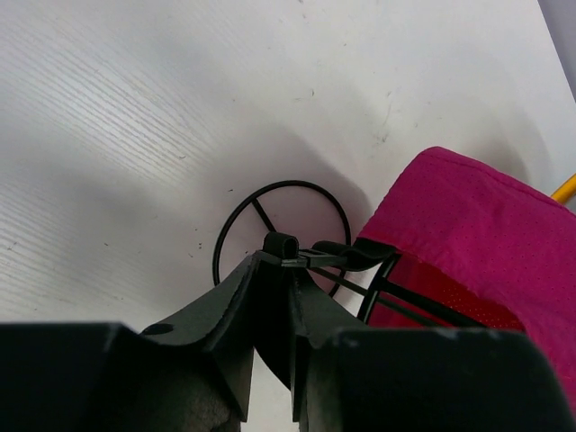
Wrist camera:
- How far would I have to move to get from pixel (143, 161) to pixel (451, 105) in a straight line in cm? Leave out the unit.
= 33.5
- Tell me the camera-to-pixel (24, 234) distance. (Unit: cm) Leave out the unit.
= 22.5
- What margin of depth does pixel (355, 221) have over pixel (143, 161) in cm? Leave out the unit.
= 11.1
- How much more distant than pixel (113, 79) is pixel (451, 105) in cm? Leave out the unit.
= 16.5
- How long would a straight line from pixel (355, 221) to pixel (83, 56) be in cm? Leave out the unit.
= 26.6
